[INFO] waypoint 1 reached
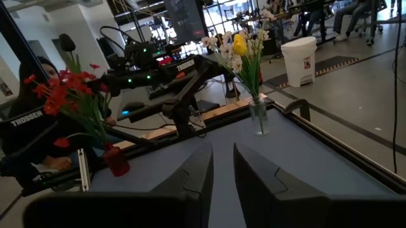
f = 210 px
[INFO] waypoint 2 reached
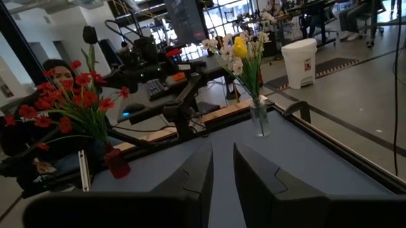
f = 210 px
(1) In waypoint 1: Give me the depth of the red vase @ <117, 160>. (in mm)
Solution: 689 mm
